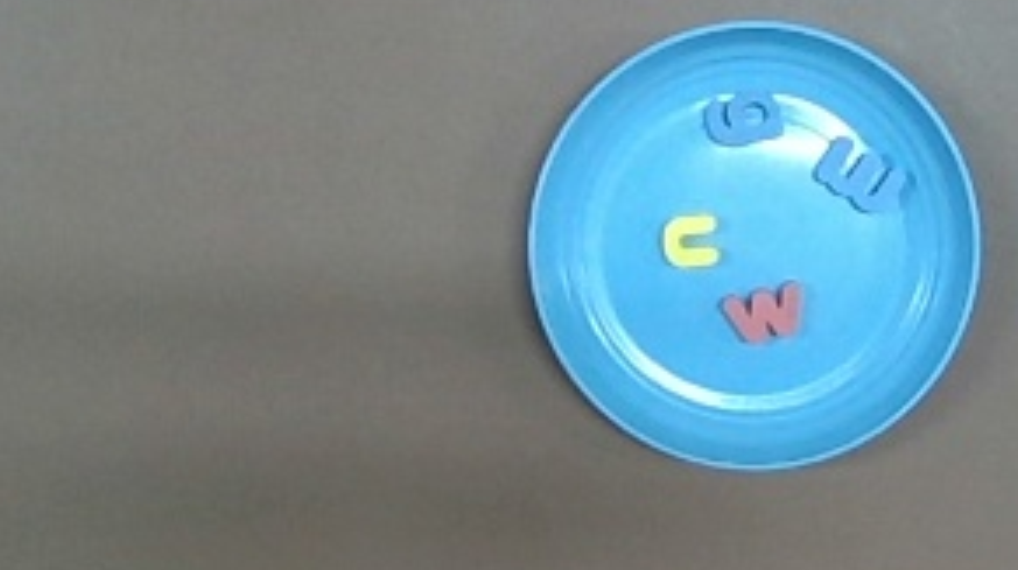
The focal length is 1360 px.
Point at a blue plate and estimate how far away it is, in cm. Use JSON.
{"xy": [624, 358], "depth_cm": 61.2}
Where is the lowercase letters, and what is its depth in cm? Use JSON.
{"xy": [767, 316], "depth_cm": 61.3}
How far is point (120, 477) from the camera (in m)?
0.63
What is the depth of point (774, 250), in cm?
61.1
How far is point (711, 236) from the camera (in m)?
0.61
